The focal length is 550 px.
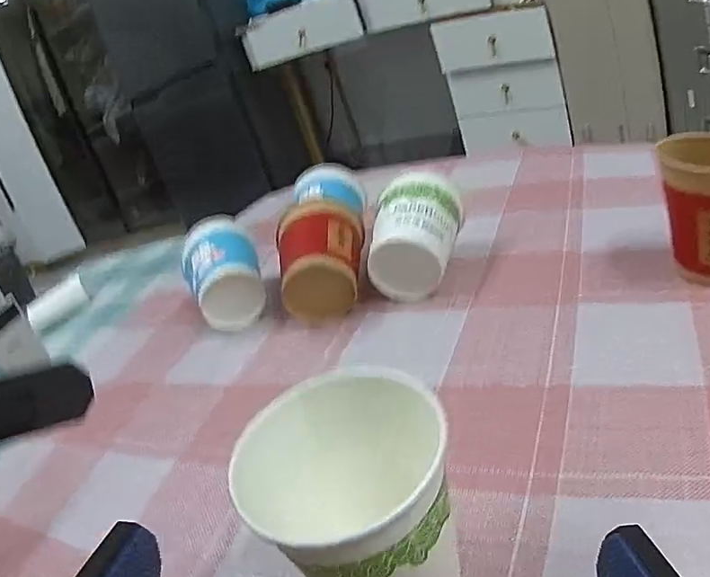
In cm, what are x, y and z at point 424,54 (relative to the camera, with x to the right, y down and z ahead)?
(26.8, -95.2, 207.2)

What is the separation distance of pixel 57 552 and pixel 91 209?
285.6 cm

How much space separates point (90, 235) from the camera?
2894 millimetres

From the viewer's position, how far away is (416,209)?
40.6cm

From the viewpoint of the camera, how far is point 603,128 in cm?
159.2

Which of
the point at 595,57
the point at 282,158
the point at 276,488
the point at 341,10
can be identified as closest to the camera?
the point at 276,488

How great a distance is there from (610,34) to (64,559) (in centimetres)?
177.0

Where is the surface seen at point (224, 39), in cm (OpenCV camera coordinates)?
(-48.2, -94.2, 186.7)

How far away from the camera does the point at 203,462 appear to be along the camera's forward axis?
1.014ft

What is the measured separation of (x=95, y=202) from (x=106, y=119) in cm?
52.7

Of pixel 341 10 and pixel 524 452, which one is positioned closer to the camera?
pixel 524 452

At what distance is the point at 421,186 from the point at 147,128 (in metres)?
2.069

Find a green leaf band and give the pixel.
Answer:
[394,553]

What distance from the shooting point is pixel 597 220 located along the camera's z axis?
15.24 inches

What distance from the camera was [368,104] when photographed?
7.481ft

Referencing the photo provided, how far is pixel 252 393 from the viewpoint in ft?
1.158

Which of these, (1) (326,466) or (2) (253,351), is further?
(2) (253,351)

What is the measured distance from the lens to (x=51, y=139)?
8.461 ft
